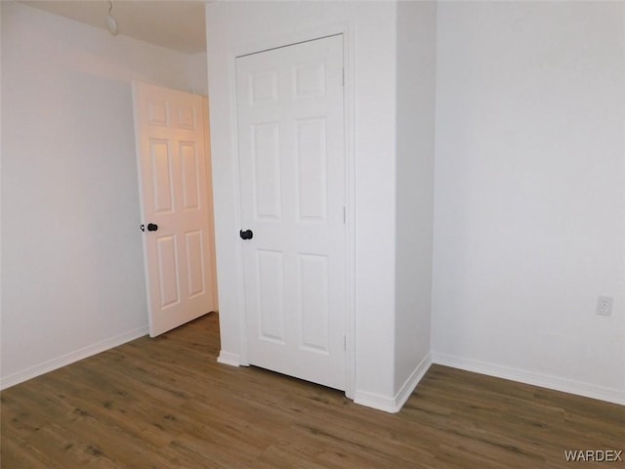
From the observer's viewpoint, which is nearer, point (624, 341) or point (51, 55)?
point (624, 341)

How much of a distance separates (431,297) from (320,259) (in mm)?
893

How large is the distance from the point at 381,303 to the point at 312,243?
1.74ft

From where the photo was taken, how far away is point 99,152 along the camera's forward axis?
3.03 metres

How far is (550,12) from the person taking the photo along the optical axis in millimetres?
2209

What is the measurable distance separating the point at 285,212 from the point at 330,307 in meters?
0.63

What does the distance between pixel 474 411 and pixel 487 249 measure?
0.96 meters

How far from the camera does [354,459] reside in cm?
183

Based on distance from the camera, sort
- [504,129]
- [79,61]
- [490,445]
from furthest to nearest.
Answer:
[79,61] → [504,129] → [490,445]

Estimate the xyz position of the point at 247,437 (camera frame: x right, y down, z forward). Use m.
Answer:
(-0.33, 1.02, 2.01)

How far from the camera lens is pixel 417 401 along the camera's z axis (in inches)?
90.6

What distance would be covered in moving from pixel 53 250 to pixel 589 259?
3397 millimetres

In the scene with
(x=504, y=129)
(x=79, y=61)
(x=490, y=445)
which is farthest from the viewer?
(x=79, y=61)

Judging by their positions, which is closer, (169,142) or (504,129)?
(504,129)

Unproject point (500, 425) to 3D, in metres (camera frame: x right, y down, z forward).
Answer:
(0.97, 0.98, 2.06)

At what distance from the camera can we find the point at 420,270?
2492mm

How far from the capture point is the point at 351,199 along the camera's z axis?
85.8 inches

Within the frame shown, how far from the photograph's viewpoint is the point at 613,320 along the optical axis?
2227mm

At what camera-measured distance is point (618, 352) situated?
7.33 feet

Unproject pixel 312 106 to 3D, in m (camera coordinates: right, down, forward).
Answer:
(0.00, -0.72, 2.26)

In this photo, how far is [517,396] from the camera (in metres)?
2.33

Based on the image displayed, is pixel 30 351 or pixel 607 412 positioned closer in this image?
pixel 607 412

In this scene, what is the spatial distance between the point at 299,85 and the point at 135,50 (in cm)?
177
